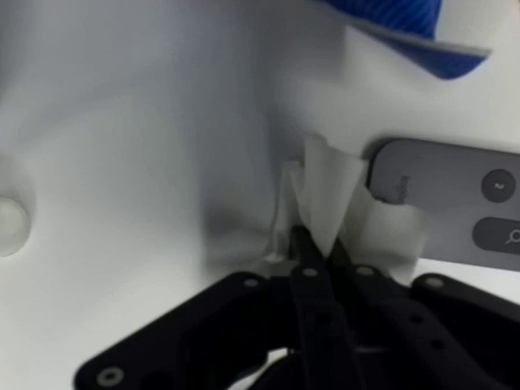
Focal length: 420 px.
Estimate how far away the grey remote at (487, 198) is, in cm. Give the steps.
Actual size ~ 4.5 cm
Endpoints: (478, 265), (494, 151)
Size in the image = sqrt((494 - 478)**2 + (265 - 151)**2) = 115 px
Distance from the camera = focal length * actual size / size in the image = 420 * 4.5 / 115 = 16.4 cm
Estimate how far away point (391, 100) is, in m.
0.17
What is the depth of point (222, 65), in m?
0.17
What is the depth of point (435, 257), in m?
0.17
